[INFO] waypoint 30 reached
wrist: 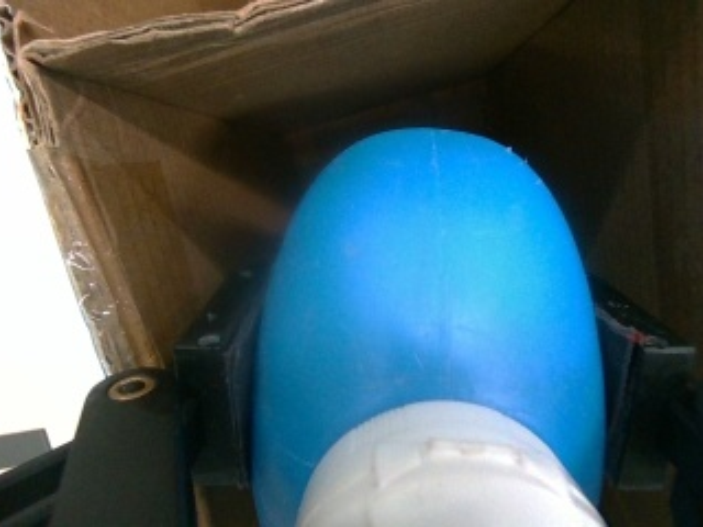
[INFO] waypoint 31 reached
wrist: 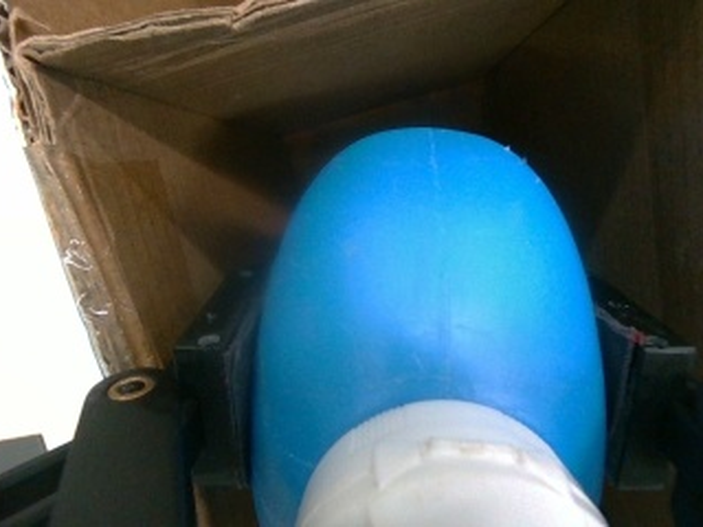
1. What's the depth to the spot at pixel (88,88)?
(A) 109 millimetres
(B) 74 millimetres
B
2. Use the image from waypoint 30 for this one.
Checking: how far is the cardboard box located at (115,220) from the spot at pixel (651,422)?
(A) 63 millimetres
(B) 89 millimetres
B
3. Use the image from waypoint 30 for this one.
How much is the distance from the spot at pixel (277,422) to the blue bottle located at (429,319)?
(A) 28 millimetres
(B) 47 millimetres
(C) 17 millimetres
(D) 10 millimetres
A
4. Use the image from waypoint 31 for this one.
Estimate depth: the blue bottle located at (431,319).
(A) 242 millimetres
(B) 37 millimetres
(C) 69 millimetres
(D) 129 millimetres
C
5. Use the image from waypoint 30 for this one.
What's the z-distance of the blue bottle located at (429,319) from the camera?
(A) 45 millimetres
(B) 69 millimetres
B
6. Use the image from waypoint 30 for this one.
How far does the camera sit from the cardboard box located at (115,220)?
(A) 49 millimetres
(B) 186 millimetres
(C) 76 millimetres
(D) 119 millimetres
C
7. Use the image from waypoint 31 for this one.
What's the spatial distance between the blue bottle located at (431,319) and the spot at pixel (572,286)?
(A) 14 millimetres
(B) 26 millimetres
B
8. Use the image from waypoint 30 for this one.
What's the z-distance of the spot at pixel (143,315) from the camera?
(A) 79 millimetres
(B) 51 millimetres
A
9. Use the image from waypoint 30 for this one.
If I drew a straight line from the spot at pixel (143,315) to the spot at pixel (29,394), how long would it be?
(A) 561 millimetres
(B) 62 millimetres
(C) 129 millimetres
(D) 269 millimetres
D
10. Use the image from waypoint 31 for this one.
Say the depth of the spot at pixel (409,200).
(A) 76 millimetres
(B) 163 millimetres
A
